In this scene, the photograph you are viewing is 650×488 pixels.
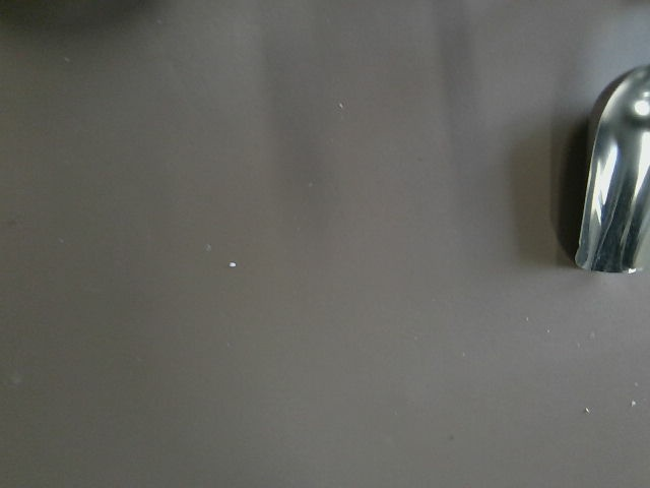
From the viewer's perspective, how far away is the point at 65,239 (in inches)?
10.33

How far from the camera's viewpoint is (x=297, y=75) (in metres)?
0.272

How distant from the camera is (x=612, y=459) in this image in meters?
0.324

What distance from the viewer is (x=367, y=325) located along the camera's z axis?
0.291 meters

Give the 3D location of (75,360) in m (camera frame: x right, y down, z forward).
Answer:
(-0.144, 0.068, 0.269)

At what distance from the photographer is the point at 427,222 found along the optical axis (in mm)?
291

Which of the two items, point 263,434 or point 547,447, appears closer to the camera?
point 263,434

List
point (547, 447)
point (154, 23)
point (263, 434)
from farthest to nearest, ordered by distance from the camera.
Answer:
point (547, 447)
point (263, 434)
point (154, 23)

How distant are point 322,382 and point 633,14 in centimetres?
30.3

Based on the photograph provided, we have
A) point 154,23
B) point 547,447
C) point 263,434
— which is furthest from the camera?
point 547,447

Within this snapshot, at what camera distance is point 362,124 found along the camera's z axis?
0.280 m

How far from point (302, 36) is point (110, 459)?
27.2cm

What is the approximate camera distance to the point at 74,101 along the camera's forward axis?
0.257 meters

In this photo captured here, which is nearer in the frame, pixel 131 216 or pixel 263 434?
pixel 131 216

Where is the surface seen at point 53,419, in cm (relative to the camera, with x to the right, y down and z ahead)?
(-15.7, 10.2, 27.0)

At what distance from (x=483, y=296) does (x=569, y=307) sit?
0.199ft

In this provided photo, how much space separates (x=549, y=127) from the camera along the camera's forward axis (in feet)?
0.972

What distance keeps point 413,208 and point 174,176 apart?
143mm

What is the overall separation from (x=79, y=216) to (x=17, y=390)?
0.347 ft

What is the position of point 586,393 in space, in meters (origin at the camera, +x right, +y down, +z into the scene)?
(0.176, 0.102, 0.317)

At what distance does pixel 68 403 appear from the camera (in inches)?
10.63

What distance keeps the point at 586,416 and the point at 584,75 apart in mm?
225
